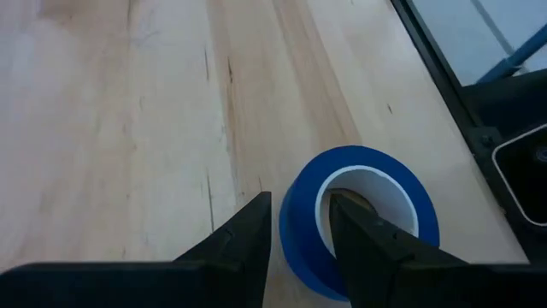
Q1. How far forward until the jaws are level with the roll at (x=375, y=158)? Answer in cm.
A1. 1.4 cm

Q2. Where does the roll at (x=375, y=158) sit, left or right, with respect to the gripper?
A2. right

